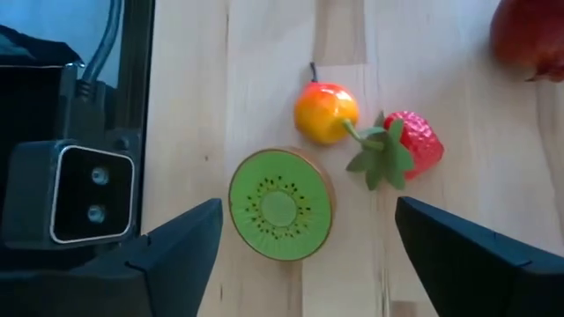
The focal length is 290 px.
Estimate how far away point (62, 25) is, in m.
0.192
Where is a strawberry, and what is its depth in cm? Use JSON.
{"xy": [414, 140], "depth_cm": 12.5}
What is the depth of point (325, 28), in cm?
16.7
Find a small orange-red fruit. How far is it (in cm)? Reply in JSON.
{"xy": [325, 111], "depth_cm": 13.5}
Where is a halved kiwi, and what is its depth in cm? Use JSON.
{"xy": [281, 216], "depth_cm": 12.5}
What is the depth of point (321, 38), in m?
0.167
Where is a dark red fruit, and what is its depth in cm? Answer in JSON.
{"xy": [529, 40], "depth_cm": 12.4}
